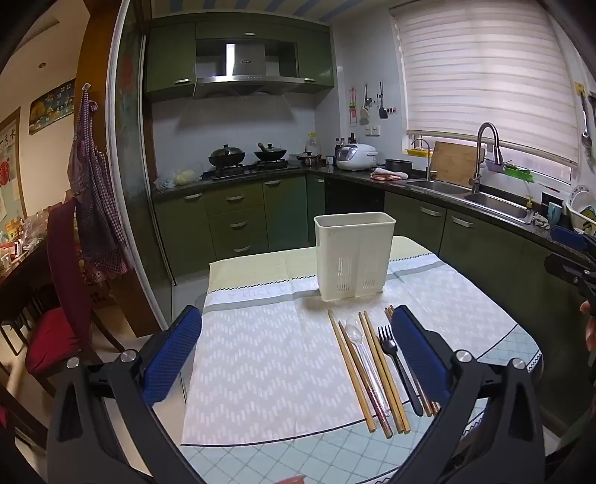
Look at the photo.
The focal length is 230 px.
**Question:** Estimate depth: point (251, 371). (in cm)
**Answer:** 30.1

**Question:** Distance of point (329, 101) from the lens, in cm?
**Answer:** 204.0

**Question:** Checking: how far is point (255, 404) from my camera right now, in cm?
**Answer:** 24.7

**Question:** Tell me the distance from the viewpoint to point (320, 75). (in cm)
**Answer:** 178.6

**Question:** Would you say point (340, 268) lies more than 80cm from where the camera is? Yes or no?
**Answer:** No

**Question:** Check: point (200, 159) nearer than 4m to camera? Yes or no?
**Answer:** Yes

